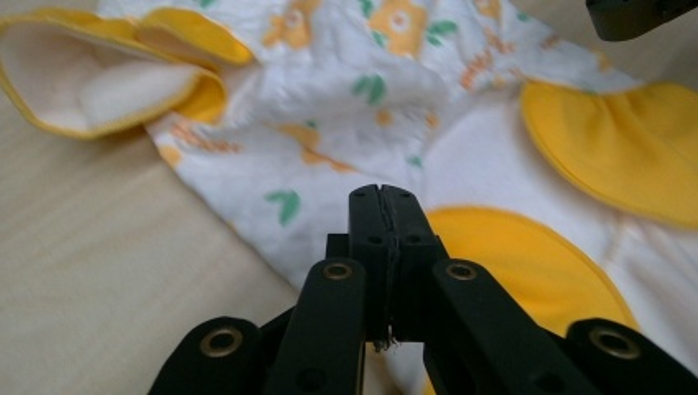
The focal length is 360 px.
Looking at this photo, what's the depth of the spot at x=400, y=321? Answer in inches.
around 3.1 inches
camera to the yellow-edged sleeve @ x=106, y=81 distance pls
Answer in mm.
around 158 millimetres
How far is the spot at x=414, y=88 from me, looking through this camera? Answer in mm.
around 161 millimetres
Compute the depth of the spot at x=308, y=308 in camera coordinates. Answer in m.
around 0.060 metres
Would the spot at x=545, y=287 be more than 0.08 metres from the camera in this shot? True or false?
true
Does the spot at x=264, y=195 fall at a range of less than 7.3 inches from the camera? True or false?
true
